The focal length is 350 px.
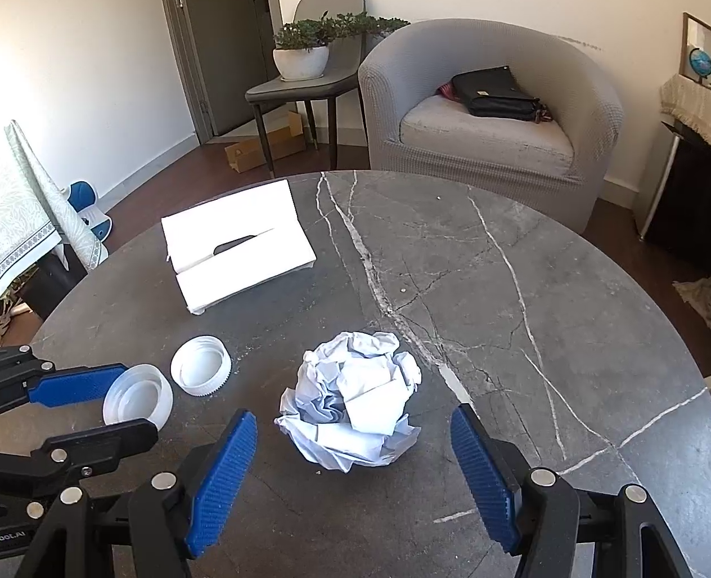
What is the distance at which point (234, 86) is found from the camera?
2.096m

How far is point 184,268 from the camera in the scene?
17.4 centimetres

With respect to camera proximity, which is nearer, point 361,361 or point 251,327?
point 361,361

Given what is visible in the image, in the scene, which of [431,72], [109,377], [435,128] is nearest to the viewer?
[109,377]

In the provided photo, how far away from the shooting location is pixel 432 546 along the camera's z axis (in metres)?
0.097

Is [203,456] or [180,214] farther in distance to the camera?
[180,214]

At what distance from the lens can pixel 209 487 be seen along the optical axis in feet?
0.231

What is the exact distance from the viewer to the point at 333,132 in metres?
1.171

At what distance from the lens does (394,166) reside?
0.967 meters

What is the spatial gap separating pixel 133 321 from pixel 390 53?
3.071 ft

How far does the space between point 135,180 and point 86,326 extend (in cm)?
205.7

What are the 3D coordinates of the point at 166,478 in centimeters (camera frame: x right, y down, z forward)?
(-4.8, 4.6, 6.7)

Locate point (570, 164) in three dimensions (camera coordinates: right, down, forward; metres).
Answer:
(0.554, -0.335, 0.730)

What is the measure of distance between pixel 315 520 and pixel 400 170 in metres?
0.971

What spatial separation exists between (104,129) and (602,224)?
2.509 meters

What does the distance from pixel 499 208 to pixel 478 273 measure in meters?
0.082

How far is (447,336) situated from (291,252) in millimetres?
92

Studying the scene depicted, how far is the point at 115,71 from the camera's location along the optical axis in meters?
1.327

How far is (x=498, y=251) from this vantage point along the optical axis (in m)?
0.209

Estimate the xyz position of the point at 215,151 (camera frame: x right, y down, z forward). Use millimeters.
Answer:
(-875, -885, 1932)

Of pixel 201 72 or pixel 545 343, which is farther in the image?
pixel 201 72

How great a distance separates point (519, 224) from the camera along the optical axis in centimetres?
22.9

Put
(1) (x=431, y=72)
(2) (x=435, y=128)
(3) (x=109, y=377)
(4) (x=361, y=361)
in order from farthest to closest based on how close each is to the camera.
(1) (x=431, y=72), (2) (x=435, y=128), (3) (x=109, y=377), (4) (x=361, y=361)
